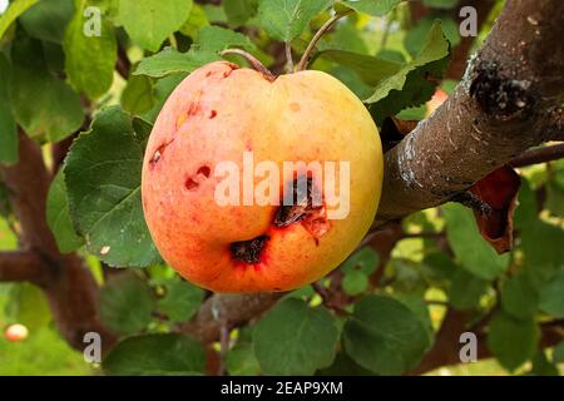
Query: Report the depth value at the background leaf @ (109, 191).
Result: Roughly 42.0cm
Query: From where this photo was taken, how far away is the apple @ (260, 177)?
Result: Roughly 33.4cm
Query: What's the depth to the point at (334, 203)?
Result: Roughly 34.2cm
Query: Along the viewing direction, how far away is the apple stem @ (317, 39)?
Result: Roughly 38.2cm
